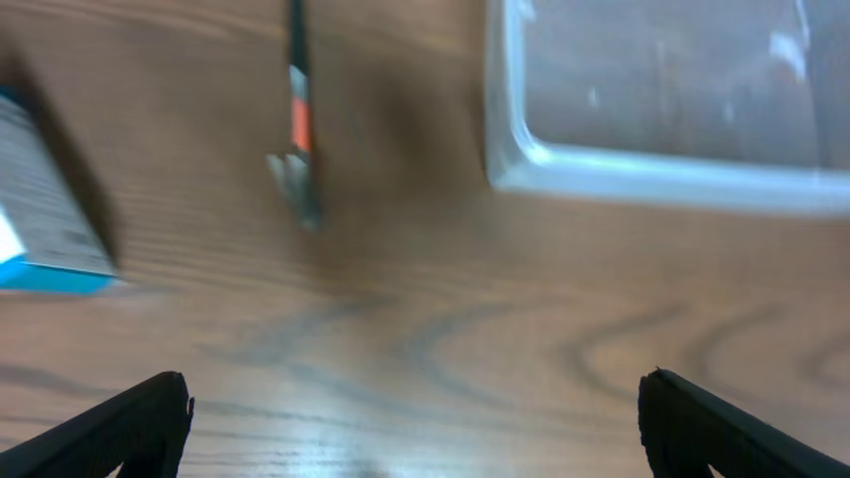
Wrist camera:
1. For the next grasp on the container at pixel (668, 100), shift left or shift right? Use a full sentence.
With the gripper as reference, the container at pixel (668, 100) sits to the right.
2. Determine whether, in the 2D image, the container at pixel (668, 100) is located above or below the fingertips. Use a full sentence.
The container at pixel (668, 100) appears above the fingertips in the 2D image.
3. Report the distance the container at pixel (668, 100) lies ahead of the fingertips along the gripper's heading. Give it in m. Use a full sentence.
In the gripper's forward direction, the gap from the tips to the container at pixel (668, 100) measures 0.292 m.
